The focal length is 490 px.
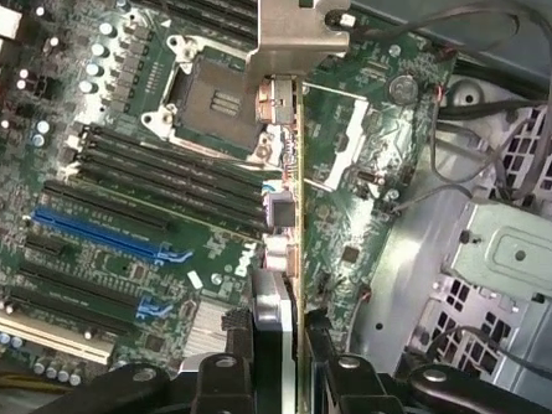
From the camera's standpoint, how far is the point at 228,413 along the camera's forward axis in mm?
86

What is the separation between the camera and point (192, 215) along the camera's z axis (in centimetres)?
34.5

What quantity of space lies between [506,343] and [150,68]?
0.286 meters

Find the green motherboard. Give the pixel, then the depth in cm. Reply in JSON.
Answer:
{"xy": [91, 136], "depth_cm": 32.6}

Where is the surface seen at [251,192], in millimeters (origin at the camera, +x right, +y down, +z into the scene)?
(-18, -10, 345)

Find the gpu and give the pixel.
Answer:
(292,161)

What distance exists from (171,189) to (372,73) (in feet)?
0.533

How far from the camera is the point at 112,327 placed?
35.1 centimetres

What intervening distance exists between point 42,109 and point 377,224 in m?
0.251

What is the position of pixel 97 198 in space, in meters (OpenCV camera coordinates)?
(-0.123, -0.006, 0.331)

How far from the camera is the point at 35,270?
1.120 feet

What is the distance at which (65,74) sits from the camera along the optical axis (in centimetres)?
32.4

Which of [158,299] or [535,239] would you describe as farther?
[158,299]

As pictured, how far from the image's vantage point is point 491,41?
0.990ft

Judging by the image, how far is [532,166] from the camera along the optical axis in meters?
0.281

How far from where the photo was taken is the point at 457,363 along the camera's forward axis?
1.127 ft

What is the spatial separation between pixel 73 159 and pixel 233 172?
0.355 ft

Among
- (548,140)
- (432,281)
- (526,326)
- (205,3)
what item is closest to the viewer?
(548,140)

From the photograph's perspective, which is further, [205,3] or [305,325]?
[205,3]
